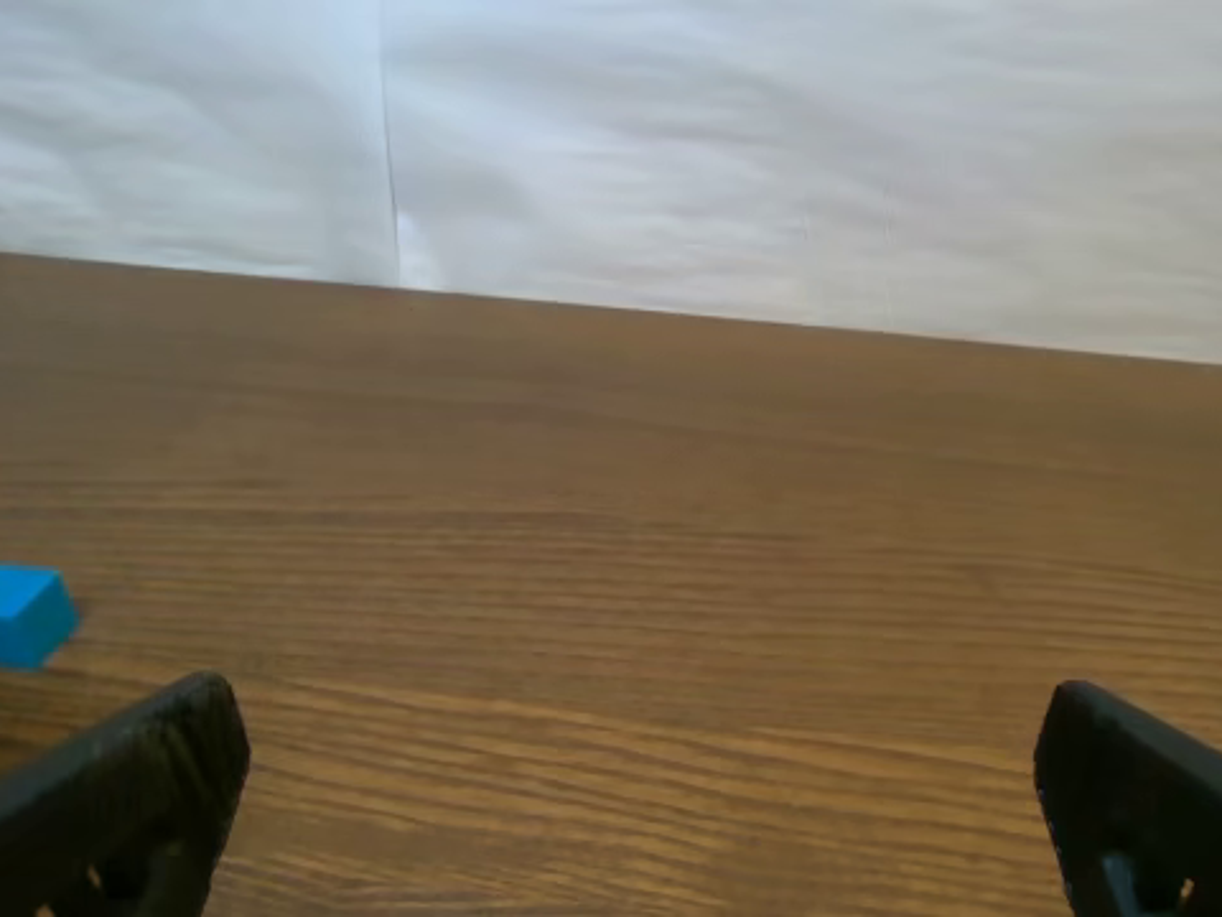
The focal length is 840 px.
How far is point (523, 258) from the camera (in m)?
0.619
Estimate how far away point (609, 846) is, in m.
0.267
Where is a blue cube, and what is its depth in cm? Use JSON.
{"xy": [11, 612], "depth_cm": 30.0}
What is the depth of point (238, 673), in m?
0.316
